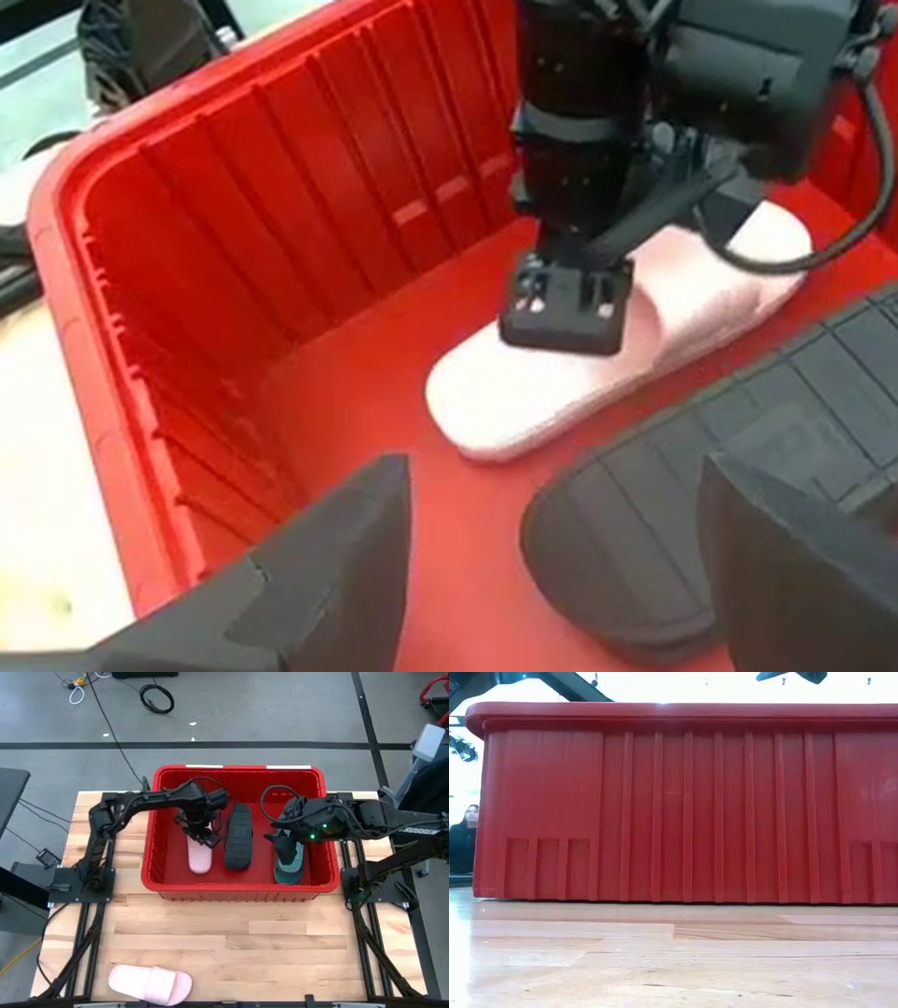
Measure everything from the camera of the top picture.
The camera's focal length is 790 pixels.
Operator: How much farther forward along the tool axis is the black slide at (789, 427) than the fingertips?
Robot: Still 8.6 inches.
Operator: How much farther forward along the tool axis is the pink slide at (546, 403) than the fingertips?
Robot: Still 12.6 inches.
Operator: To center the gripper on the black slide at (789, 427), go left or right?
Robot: I'd say right.
